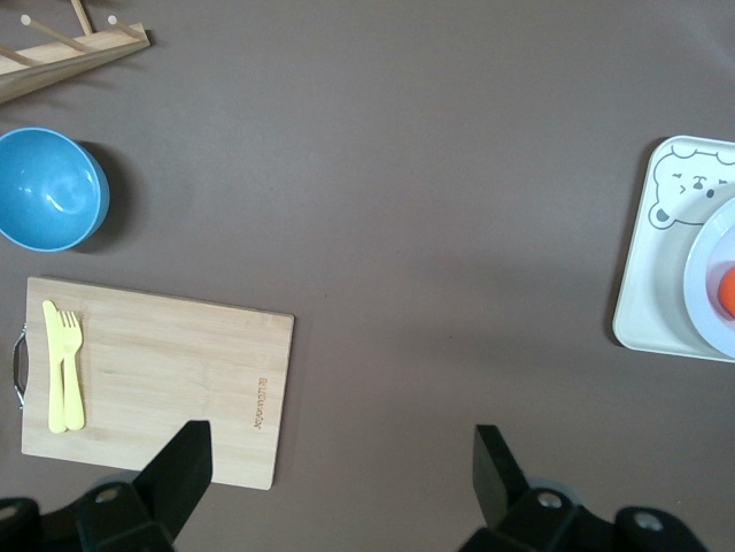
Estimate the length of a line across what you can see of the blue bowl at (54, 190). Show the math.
Actual span ≈ 13.3 cm
Opposite edges: (54, 131), (54, 251)
Apparent span = 251 − 131 = 120 px
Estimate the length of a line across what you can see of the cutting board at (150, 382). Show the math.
Actual span ≈ 32.4 cm
Opposite edges: (29, 364), (281, 402)
Apparent span = √((281 − 29)² + (402 − 364)²) = 255 px
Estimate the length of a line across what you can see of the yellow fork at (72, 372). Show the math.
Actual span ≈ 15.5 cm
Opposite edges: (70, 311), (75, 430)
Apparent span = √((75 − 70)² + (430 − 311)²) = 119 px
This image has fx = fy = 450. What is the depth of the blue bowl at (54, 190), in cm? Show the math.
Depth = focal length × actual span ÷ apparent span = 450 × 13.3 ÷ 120 = 49.9 cm
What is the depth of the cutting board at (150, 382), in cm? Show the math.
Depth = focal length × actual span ÷ apparent span = 450 × 32.4 ÷ 255 = 57.2 cm
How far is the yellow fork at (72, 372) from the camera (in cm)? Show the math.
Depth = focal length × actual span ÷ apparent span = 450 × 15.5 ÷ 119 = 58.6 cm
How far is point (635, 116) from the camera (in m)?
0.532
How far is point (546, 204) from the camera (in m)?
0.547
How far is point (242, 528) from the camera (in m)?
0.609
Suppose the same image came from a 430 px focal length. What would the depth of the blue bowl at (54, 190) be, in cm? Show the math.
Depth = focal length × actual span ÷ apparent span = 430 × 13.3 ÷ 120 = 47.7 cm
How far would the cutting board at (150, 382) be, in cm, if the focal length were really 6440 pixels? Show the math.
Depth = focal length × actual span ÷ apparent span = 6440 × 32.4 ÷ 255 = 818.3 cm
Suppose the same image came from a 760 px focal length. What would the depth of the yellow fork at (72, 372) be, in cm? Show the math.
Depth = focal length × actual span ÷ apparent span = 760 × 15.5 ÷ 119 = 99.0 cm
